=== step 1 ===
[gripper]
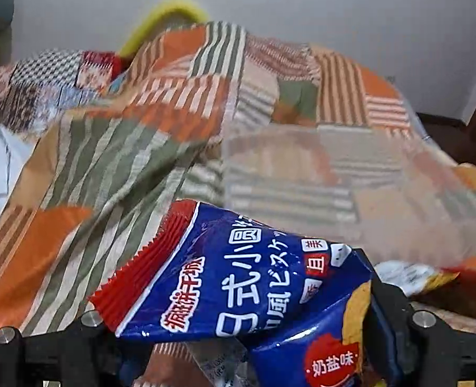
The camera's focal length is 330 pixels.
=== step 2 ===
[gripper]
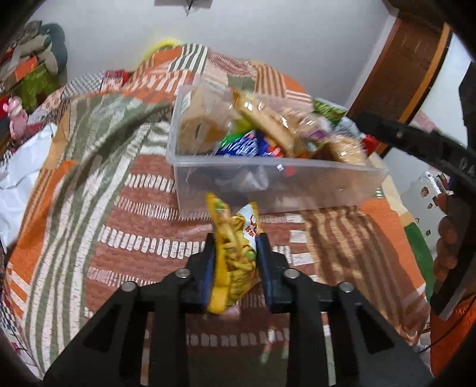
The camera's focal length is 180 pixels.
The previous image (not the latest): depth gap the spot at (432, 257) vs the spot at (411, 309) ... 0.19 m
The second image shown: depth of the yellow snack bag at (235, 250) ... 0.10 m
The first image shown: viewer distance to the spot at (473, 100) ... 1.87 m
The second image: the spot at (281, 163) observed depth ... 0.13 m
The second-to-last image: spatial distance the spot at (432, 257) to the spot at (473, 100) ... 2.35 m
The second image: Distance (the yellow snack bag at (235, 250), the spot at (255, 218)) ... 0.03 m
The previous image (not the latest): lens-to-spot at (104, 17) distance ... 1.28 m
